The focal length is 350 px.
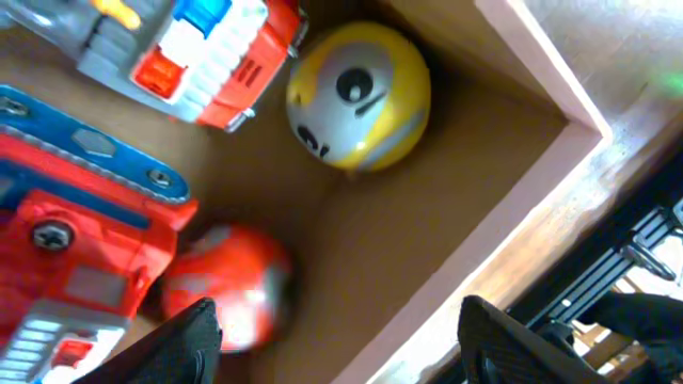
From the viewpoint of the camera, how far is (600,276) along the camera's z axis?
1.035 feet

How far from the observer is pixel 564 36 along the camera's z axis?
0.639 feet

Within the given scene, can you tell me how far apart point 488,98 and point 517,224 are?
0.052 m

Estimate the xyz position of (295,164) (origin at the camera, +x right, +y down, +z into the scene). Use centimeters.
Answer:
(-2.6, -1.5, 18.4)

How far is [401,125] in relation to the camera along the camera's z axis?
0.130 metres

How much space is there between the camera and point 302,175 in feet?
0.620

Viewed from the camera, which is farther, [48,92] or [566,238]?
[566,238]

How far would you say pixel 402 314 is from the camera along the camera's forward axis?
0.125 meters

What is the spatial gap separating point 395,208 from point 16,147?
13.6 centimetres

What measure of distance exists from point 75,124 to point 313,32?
0.345 ft

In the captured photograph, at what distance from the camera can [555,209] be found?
275 mm

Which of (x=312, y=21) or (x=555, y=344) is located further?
(x=555, y=344)

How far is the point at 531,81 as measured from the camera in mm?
93

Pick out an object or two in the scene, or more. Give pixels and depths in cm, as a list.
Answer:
- container (539, 69): 8.4 cm
- red-and-blue car (74, 235): 11.1 cm
- white-and-red car (203, 53): 8.3 cm

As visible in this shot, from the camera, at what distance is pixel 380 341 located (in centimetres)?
12.9

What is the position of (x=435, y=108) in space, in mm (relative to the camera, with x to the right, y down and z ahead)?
(41, -38, 154)

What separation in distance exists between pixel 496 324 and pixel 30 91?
0.592ft

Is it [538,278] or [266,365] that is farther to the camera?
[538,278]
